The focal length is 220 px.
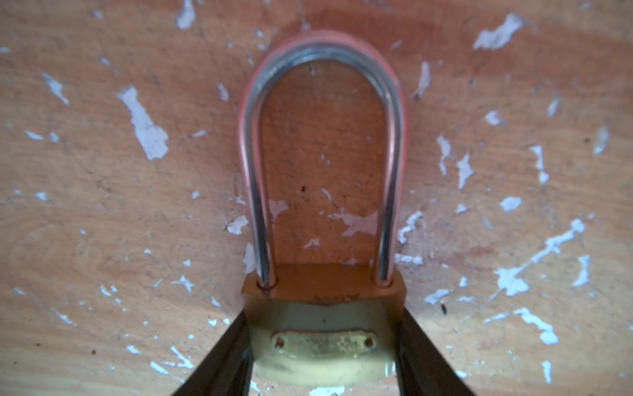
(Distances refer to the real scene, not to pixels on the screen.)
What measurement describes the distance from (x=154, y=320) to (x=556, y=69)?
0.168 metres

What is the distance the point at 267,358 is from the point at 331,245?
4.5 centimetres

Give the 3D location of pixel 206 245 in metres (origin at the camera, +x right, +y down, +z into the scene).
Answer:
(-0.044, 0.019, 0.084)

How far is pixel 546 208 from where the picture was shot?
0.077 m

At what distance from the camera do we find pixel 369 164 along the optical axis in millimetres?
71

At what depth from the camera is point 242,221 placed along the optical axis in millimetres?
80

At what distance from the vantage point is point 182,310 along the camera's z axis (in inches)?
3.81

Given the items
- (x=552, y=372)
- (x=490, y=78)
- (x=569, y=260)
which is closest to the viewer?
(x=490, y=78)

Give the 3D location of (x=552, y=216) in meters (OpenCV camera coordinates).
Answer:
(0.082, 0.009, 0.079)

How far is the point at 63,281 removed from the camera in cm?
9.1

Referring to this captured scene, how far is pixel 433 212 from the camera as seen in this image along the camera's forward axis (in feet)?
0.256

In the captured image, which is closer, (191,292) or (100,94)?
(100,94)

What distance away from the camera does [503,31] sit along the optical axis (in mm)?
58

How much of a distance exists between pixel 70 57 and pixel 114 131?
0.063ft

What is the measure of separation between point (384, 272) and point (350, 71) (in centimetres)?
6.0

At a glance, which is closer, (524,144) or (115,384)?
(524,144)

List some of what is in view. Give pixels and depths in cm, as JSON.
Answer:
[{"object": "squat brass padlock", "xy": [321, 356], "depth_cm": 8.0}]

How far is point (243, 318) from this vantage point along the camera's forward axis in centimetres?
8.0
